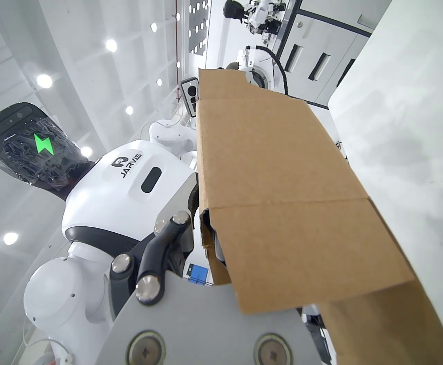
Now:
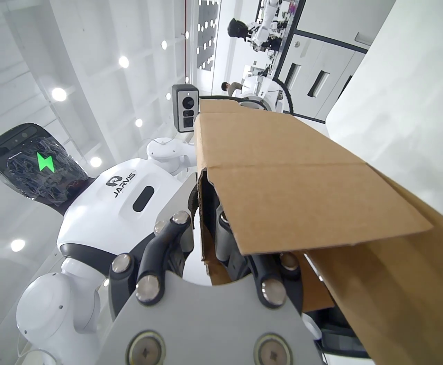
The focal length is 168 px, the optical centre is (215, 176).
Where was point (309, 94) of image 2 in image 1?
[310, 77]
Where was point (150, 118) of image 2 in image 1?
[140, 105]
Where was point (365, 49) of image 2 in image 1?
[368, 33]
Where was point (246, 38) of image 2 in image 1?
[242, 20]
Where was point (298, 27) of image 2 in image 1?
[301, 7]
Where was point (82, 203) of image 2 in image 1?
[86, 186]
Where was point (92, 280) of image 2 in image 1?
[102, 263]
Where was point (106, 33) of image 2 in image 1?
[92, 15]
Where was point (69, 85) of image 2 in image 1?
[54, 71]
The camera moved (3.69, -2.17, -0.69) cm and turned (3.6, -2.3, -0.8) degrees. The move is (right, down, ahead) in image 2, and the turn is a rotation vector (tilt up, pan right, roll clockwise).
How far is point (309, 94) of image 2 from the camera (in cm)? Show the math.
In image 1: (310, 77)
Lens distortion: too large to triangulate
Estimated depth ≈ 82.4 cm
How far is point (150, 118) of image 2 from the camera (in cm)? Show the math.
In image 1: (140, 105)
Lens distortion: small
Without the rotation = (140, 105) rotated by (-3.6, 2.3, 0.8) degrees = (151, 117)
Parallax in x = 151 − 150 = 1 px, too small to triangulate
Estimated depth ≈ 509.3 cm
